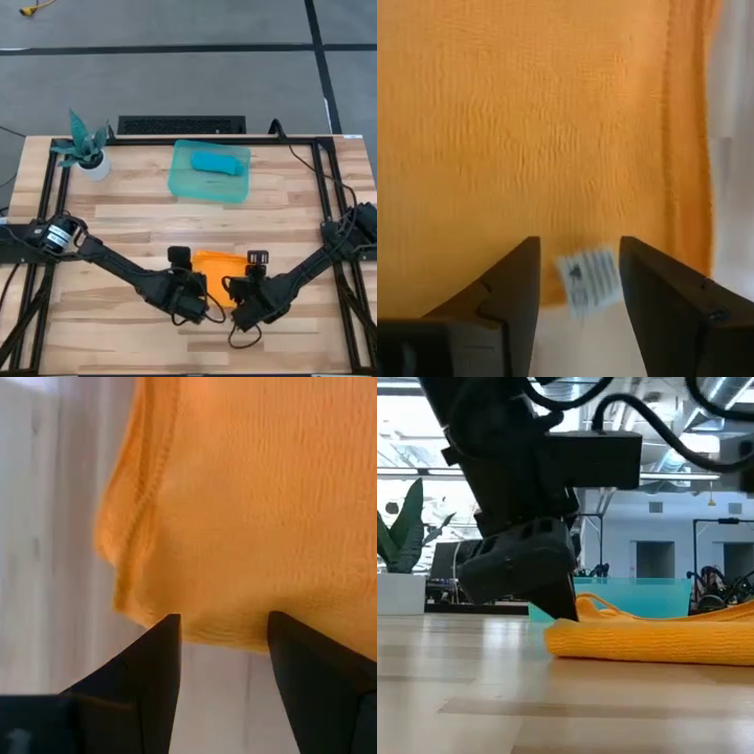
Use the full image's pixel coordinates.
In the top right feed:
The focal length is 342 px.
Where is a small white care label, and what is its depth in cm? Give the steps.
Location: (588, 281)
Edges: (583, 251), (601, 309)
Size in pixels = sqrt((601 - 583)**2 + (309 - 251)**2) = 61 px
Real size ~ 2.1 cm
Distance = focal length * real size / size in pixels = 342 * 2.1 / 61 = 11.8 cm
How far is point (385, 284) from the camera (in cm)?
10.4
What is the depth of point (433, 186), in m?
0.106
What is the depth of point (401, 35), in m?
0.095
